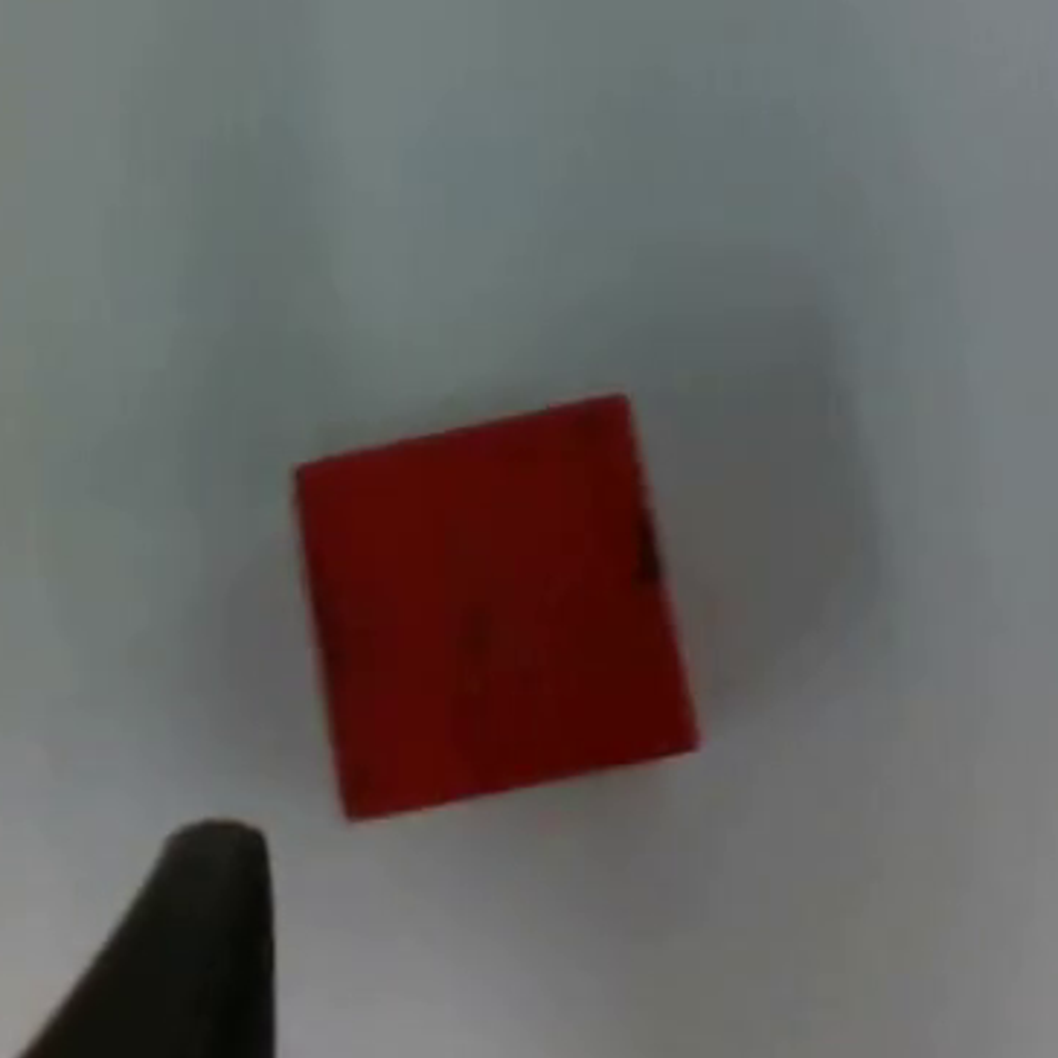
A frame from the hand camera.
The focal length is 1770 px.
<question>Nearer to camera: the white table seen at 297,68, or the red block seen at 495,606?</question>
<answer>The red block is nearer the lens.</answer>
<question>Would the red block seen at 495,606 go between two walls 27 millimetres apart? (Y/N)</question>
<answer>N</answer>
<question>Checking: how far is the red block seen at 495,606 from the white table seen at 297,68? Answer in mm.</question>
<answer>~120 millimetres</answer>
